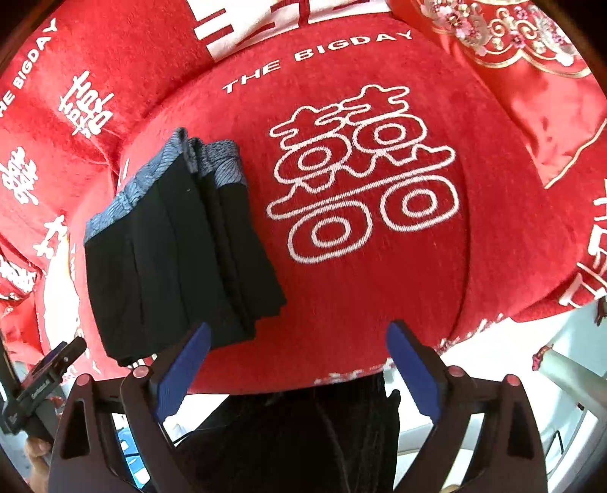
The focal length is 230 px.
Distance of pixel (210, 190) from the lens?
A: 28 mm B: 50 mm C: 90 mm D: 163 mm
D

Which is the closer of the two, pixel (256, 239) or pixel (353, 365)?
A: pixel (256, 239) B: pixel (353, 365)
A

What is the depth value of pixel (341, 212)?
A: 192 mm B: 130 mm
A

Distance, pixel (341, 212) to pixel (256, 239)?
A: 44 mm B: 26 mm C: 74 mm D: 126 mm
C

